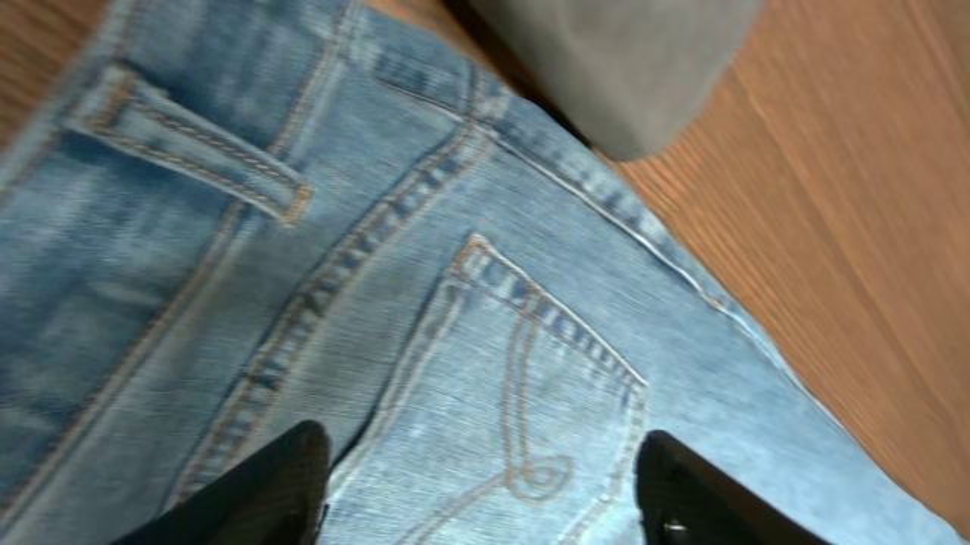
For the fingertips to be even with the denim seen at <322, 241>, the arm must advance 0.058 metres.
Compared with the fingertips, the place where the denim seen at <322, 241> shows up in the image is higher.
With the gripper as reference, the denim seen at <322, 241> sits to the left.
